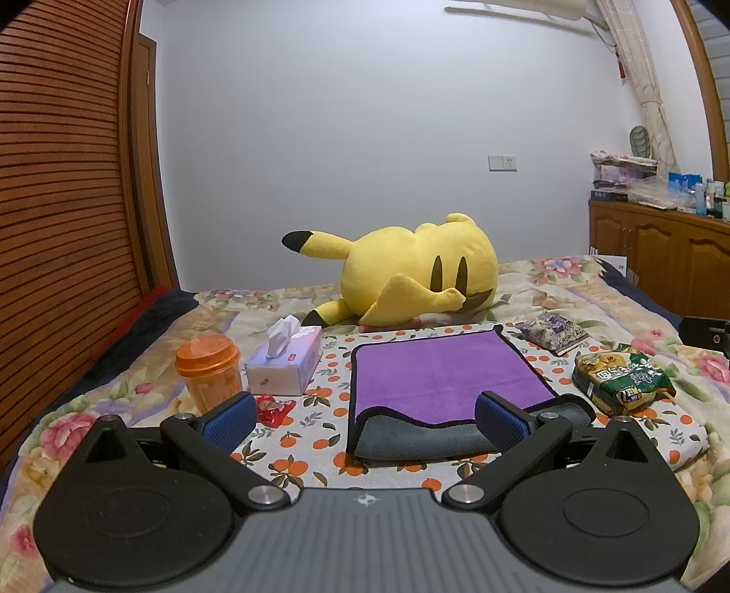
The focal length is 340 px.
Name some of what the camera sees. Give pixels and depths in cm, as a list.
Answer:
- green snack bag (621, 383): 36.0 cm
- tissue box (285, 367): 49.2 cm
- orange cup (210, 372): 34.8 cm
- orange-dotted cloth (315, 434): 41.8 cm
- purple packet (550, 331): 56.5 cm
- yellow plush toy (411, 283): 68.5 cm

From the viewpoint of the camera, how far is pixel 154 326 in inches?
29.79

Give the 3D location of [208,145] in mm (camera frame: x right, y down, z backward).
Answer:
(-913, -972, -1614)

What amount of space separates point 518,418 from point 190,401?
560 millimetres

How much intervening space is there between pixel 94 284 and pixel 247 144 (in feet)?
4.33

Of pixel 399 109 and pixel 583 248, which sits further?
pixel 583 248

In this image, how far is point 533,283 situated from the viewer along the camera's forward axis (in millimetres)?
977

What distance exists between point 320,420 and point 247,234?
1.60 m

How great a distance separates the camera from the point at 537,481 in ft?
0.20

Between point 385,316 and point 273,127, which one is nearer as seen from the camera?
point 385,316

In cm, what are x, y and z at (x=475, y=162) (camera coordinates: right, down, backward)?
(58.3, -83.6, -165.9)

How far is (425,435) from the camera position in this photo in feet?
1.20

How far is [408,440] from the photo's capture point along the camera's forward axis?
1.170 feet

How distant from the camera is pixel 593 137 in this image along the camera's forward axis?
1542 millimetres

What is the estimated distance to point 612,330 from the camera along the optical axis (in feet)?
2.02

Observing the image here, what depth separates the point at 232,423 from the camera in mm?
118

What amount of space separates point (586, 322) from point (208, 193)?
6.250 feet

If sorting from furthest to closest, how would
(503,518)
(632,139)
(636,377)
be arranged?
1. (632,139)
2. (636,377)
3. (503,518)
